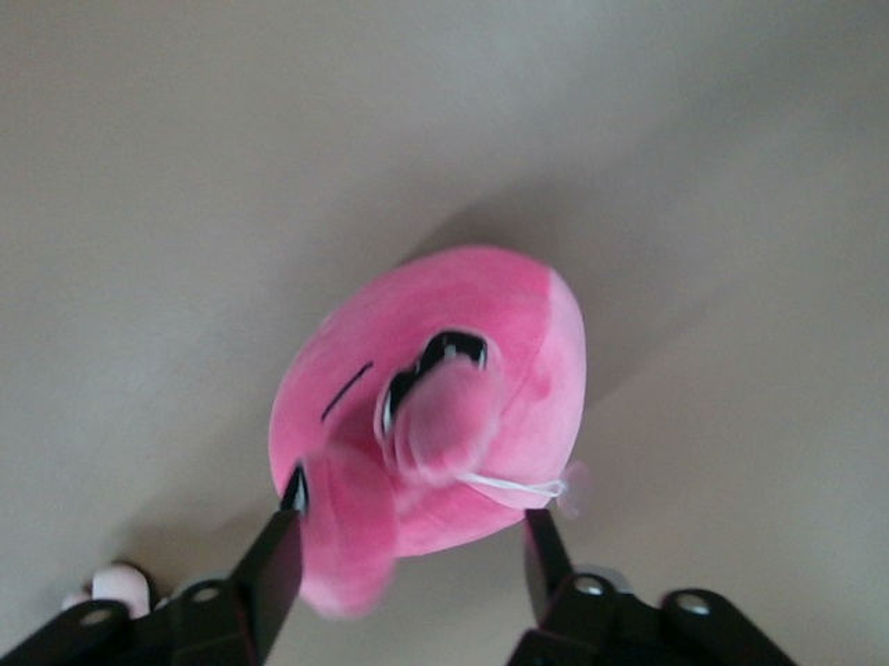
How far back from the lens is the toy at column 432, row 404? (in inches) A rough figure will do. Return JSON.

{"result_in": 7}

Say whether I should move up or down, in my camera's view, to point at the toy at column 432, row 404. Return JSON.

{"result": "up"}

